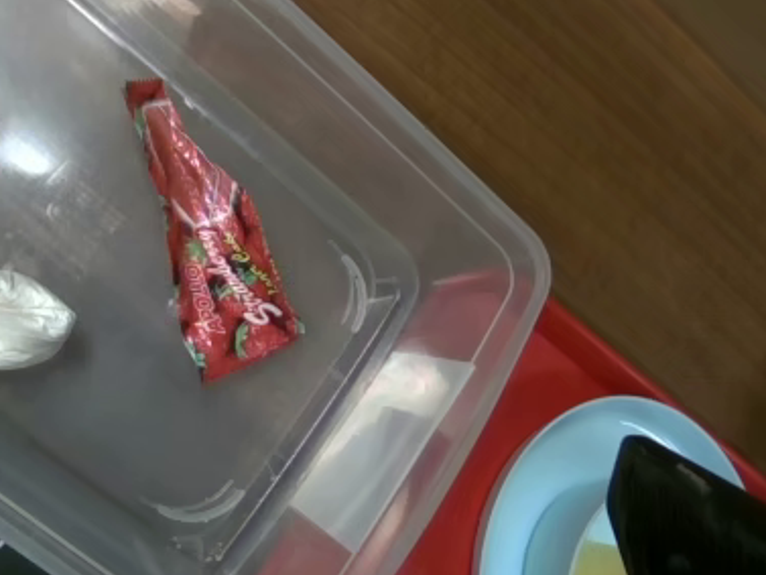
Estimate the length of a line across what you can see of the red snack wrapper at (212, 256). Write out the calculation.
Actual size ≈ 13.5 cm
Edges: (142, 81), (254, 361)
Apparent size = √((254 − 142)² + (361 − 81)²) = 302 px
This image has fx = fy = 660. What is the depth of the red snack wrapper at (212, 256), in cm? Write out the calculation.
Distance from the camera = focal length × actual size / apparent size = 660 × 13.5 / 302 = 29.5 cm
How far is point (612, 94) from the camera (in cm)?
41.7
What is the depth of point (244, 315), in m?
0.297
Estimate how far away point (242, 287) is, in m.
0.297
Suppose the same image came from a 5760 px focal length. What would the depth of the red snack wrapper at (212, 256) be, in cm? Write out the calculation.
Distance from the camera = focal length × actual size / apparent size = 5760 × 13.5 / 302 = 257.5 cm
